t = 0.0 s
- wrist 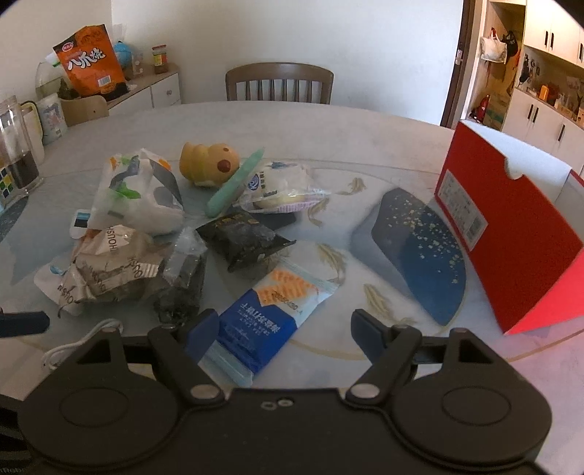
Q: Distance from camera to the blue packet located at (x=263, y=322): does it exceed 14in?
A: no
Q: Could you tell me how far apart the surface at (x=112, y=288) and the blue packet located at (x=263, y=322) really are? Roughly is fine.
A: 4in
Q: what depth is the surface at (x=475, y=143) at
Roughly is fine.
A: 8in
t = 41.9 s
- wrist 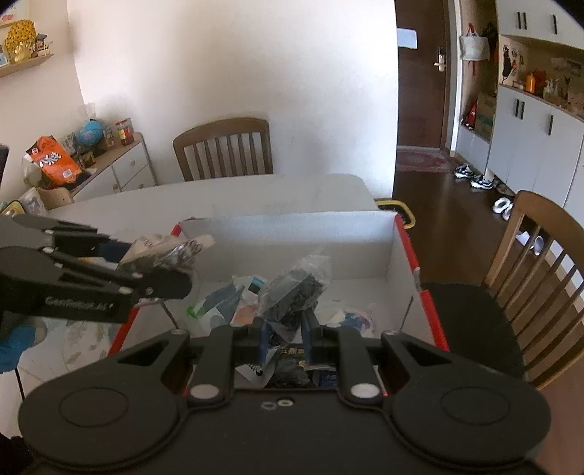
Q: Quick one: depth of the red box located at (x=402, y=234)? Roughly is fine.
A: 11in
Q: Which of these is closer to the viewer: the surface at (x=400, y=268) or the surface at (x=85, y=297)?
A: the surface at (x=85, y=297)
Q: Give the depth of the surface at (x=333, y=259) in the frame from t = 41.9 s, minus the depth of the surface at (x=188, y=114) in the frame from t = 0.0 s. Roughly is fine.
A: -6in
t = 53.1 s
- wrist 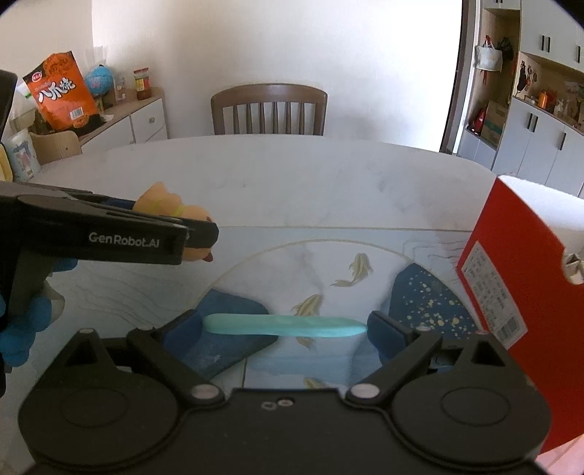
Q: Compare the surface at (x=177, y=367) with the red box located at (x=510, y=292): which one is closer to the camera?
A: the surface at (x=177, y=367)
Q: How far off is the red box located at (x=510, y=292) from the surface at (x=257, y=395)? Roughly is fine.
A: 8in
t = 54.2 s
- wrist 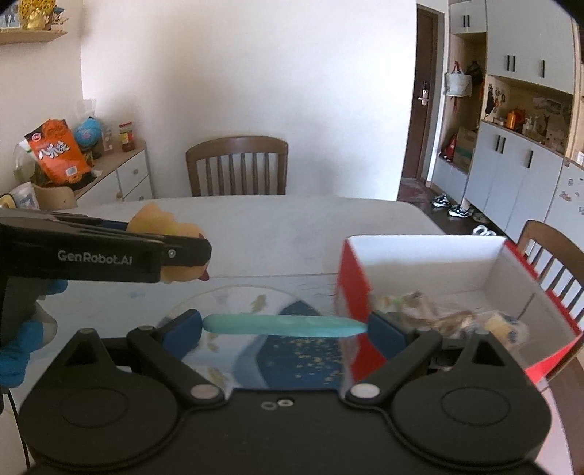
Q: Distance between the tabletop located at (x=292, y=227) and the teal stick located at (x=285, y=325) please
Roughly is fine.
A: 17in
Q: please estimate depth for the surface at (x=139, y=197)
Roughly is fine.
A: 44in
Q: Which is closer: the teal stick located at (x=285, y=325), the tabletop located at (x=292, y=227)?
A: the teal stick
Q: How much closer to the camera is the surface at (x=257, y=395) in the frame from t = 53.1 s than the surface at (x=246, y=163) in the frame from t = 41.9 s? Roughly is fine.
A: 48in
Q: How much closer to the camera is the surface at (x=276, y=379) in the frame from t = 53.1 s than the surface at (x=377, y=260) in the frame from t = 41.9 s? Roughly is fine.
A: 7in
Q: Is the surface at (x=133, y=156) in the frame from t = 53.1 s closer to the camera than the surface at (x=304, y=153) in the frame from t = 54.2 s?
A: yes
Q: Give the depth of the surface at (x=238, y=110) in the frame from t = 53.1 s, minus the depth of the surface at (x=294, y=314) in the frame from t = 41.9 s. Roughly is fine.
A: 33in
